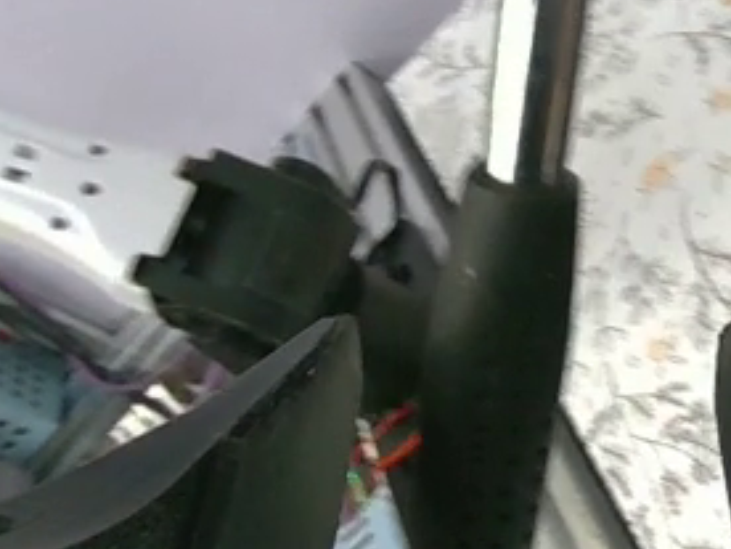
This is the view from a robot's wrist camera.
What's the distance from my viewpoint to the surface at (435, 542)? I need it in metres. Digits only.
0.139
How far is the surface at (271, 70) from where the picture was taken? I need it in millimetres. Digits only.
754
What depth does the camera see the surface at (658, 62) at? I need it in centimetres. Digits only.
50.4
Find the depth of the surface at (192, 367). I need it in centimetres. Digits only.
78.0
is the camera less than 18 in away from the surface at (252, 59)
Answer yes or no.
No
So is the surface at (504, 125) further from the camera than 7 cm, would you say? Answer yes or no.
Yes
